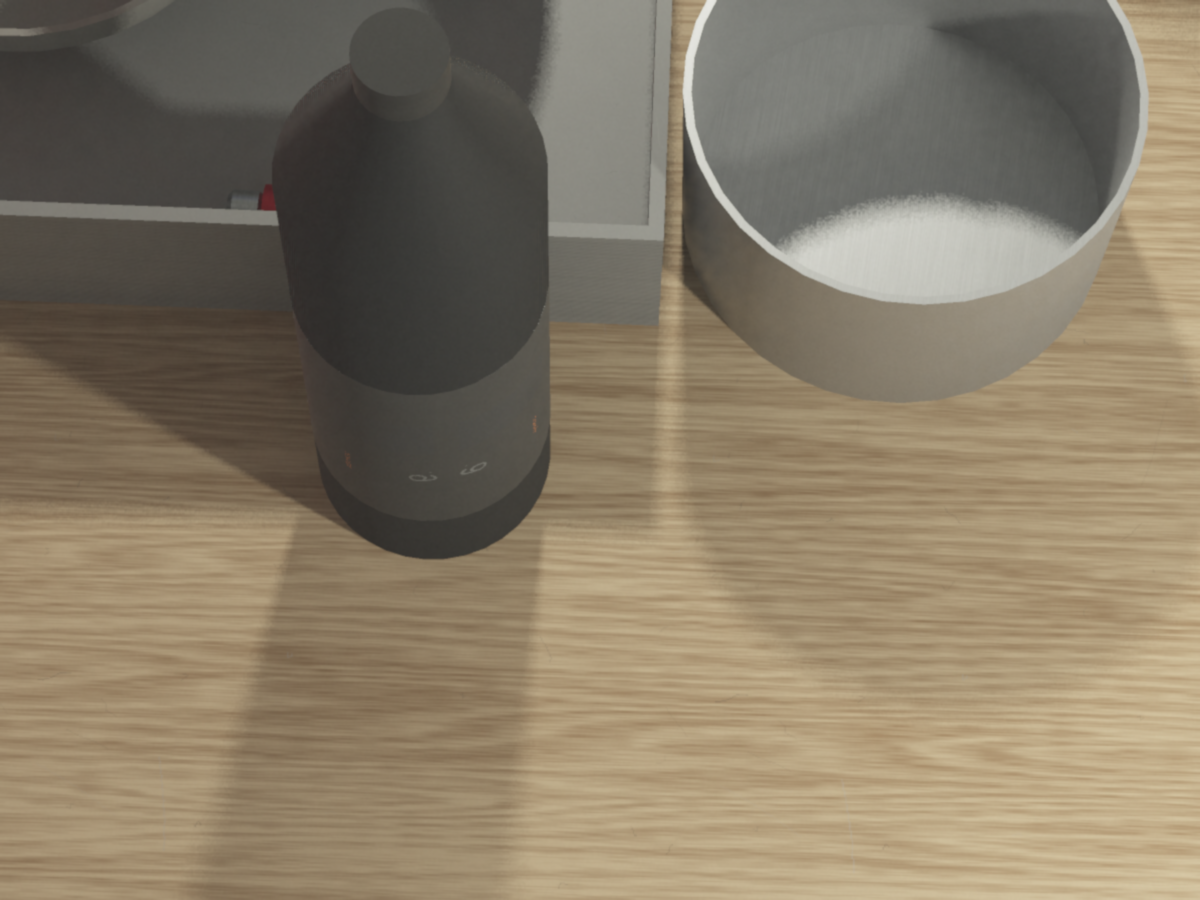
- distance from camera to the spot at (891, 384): 1.34 metres
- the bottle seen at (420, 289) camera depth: 1.12 metres
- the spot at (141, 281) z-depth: 1.35 metres
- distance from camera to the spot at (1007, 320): 1.31 metres
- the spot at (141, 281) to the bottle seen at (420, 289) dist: 0.26 metres
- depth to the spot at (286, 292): 1.36 metres
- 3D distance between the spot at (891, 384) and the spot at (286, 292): 0.23 metres
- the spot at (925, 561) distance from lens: 1.34 metres
